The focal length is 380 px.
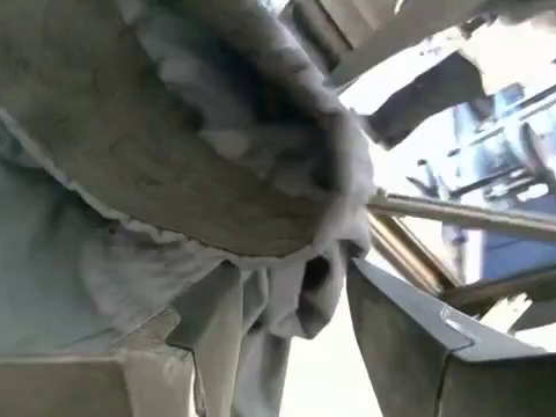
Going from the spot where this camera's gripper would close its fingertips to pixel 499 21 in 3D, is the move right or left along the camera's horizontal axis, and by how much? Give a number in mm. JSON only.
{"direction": "right", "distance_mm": 65}

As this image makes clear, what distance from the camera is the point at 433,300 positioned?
80 millimetres

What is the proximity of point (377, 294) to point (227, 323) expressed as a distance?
3.3 cm

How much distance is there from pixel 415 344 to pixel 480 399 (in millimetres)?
17

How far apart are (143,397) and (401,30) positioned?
0.424 feet

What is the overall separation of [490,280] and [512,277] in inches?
1.04

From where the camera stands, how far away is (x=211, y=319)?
68 mm

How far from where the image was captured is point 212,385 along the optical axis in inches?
2.69

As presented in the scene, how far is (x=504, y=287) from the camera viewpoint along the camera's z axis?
47.0 centimetres

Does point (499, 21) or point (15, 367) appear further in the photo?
point (499, 21)

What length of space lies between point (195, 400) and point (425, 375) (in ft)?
0.129

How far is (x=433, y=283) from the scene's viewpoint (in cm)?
54.8

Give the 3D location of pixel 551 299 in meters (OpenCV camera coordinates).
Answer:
(0.316, 0.105, 0.444)

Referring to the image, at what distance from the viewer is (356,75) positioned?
13.1 centimetres

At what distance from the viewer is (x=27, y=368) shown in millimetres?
34

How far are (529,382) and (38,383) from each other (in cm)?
5.3

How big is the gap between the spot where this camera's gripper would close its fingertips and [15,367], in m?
0.082

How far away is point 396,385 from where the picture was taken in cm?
7.6

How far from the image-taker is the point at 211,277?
0.296 ft

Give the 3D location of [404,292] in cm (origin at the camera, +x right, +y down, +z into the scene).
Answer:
(2.7, 1.8, 8.3)

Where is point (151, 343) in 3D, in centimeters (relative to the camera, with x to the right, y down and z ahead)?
(-2.1, 2.2, 6.0)
